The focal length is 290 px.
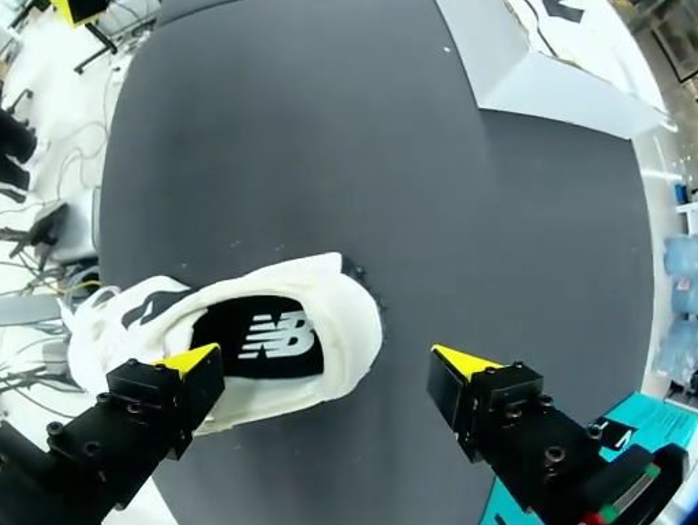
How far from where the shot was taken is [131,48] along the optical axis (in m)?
0.943

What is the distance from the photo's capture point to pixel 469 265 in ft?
0.749

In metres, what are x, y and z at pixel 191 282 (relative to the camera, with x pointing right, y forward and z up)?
(-0.133, 0.221, -0.018)

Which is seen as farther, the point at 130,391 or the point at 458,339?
the point at 458,339

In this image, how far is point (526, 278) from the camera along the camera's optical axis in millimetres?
230

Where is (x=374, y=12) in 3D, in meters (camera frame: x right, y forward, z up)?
(0.035, 0.229, 0.271)

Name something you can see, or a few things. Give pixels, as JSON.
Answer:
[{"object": "shoebox", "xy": [530, 30]}]

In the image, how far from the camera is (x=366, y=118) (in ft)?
0.745

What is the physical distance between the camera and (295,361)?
0.580 ft

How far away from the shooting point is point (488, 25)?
0.165 metres

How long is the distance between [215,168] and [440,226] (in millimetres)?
197

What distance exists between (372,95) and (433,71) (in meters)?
0.073

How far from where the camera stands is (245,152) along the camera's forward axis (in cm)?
22.4

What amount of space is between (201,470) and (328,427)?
15.7 cm

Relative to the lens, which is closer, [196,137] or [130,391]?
[130,391]

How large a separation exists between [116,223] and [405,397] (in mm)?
318

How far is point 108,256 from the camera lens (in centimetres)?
21.8
